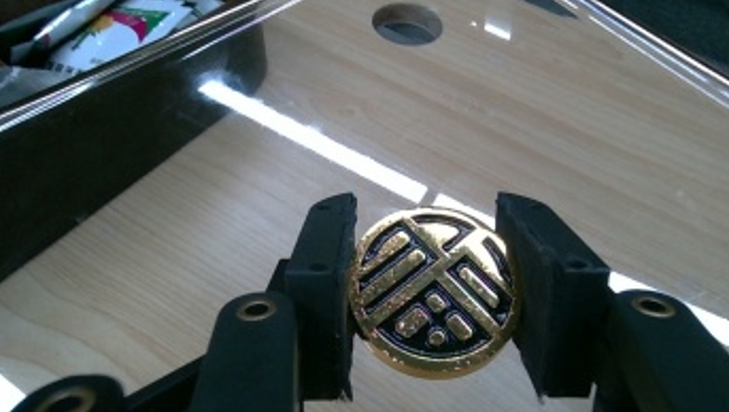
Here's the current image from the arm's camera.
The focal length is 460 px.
Depth to the spot at 307,168, please. I need it in mm. Just the number.
Answer: 248
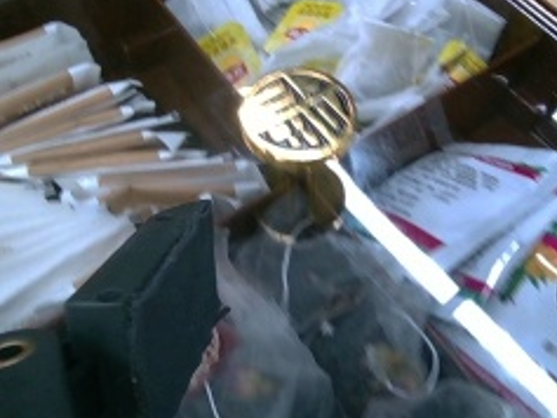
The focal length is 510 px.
Depth to the spot at 405,280, please. I need it in mm. Just the number.
Answer: 147
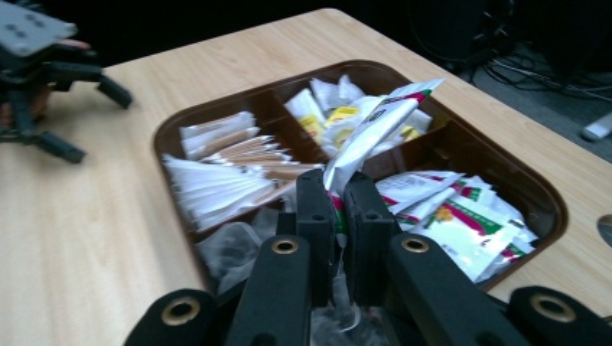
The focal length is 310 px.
Depth to the tray at 534,179, please. I need it in mm. Just the number.
Answer: 243
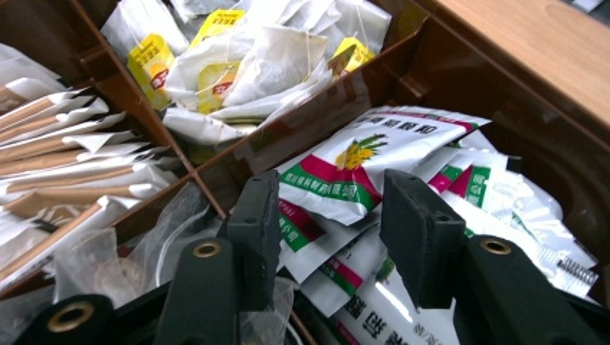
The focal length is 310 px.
Depth to the yellow flower at 360,163, please. I need it in mm. Just the number.
Answer: 101
